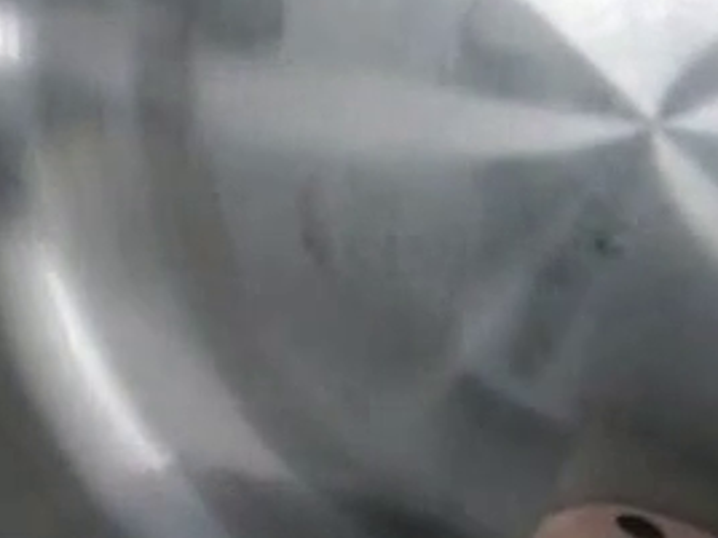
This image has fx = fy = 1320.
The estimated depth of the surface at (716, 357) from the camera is 14.4 centimeters.
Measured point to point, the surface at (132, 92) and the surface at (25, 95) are 1.2 centimeters apart.
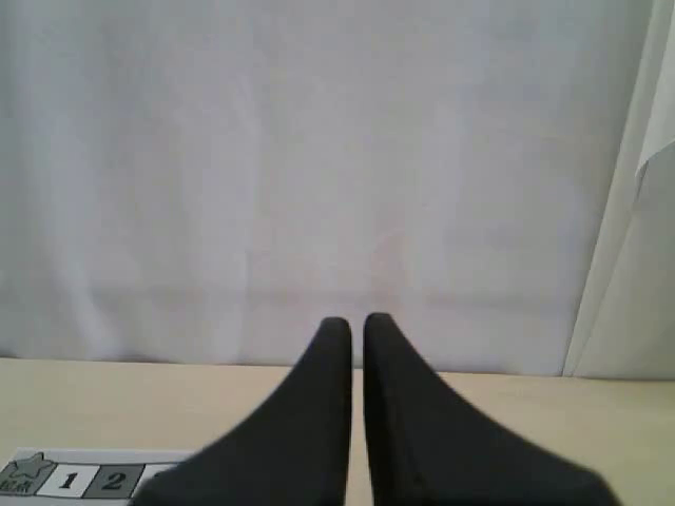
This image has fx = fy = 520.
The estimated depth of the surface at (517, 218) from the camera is 69.6 centimeters.
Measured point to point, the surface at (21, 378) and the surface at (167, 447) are 28.0 centimeters apart.
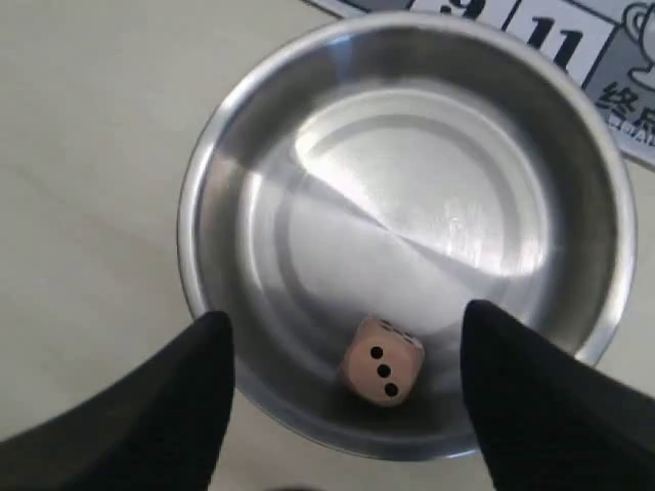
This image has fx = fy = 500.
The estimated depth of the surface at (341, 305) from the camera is 24.6 centimeters.
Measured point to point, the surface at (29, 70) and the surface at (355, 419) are 25.0 centimeters apart.
